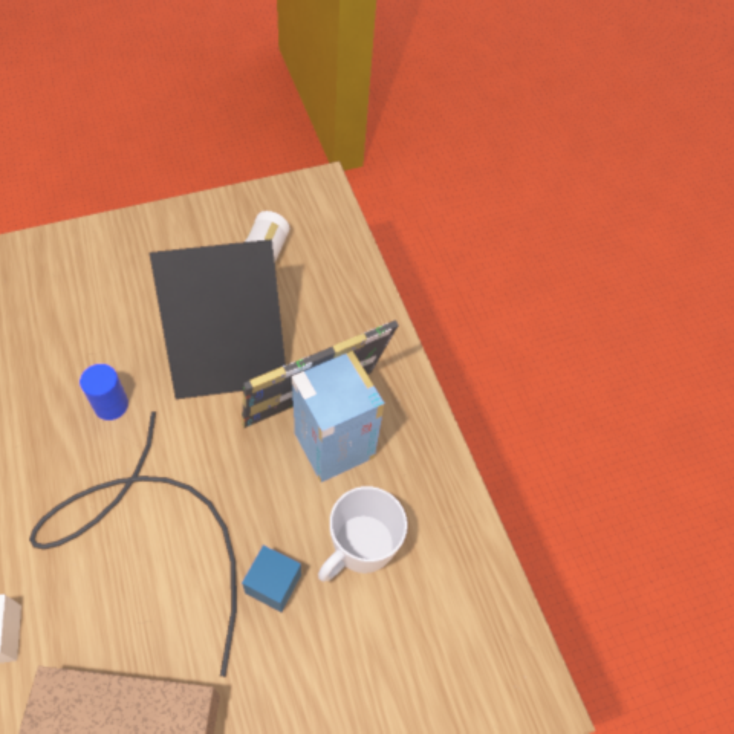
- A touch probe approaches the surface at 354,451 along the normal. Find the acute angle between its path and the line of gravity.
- approx. 90 degrees
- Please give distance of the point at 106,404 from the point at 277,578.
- approx. 28.5 centimetres
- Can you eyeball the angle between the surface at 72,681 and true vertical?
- approx. 90 degrees
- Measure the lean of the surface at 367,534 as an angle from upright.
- approx. 90 degrees
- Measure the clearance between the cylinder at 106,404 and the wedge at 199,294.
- approx. 5.6 centimetres
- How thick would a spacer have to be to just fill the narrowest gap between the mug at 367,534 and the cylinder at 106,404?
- approx. 28.7 centimetres
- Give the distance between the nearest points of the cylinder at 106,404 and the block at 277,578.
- approx. 24.7 centimetres
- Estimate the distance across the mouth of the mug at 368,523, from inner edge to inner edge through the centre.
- approx. 7.5 centimetres
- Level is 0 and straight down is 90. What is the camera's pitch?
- approx. 59 degrees
